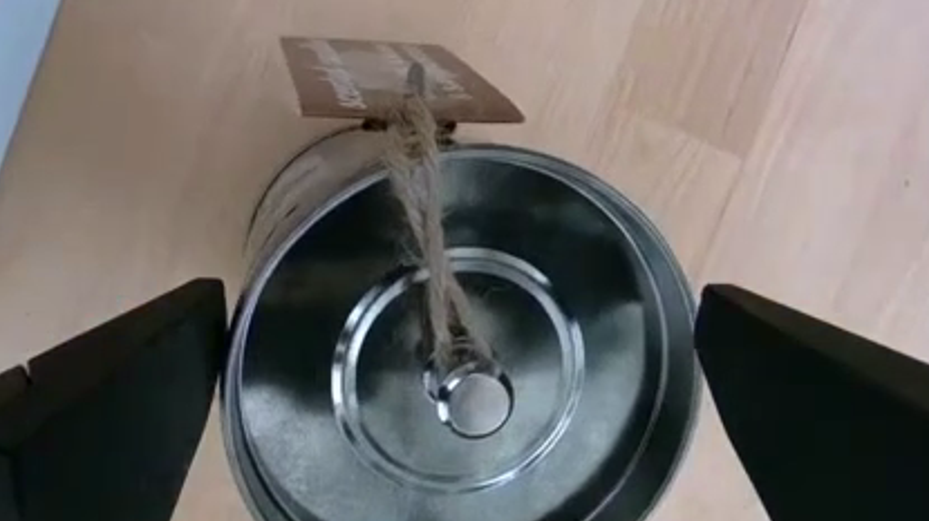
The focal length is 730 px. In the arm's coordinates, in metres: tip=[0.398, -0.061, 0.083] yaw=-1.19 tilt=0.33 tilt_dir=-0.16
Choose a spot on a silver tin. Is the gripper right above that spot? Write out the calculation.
Silver tin: at (451, 370)
Spot straight below the gripper: (451, 306)
Error right in the picture ~ -0.001 m
Error up in the picture ~ -0.009 m
Picture right, in the arm's axes = (cos(yaw), sin(yaw)) = (cos(-1.19), sin(-1.19)) = (0.372, -0.928)
Picture up, in the arm's axes = (-sin(yaw), cos(yaw)) = (0.928, 0.372)
Move = error right * picture right + error up * picture up = -0.001 * (0.372, -0.928) + (-0.009) * (0.928, 0.372) = (-0.009, -0.002) m
Target = tip + move = (0.398, -0.061) + (-0.009, -0.002) = (0.389, -0.063) m
Length of the move = sqrt((-0.009)**2 + (-0.002)**2) = 0.009 m
Lined up (within 0.02 m)? 0.009 < 0.02, so yes
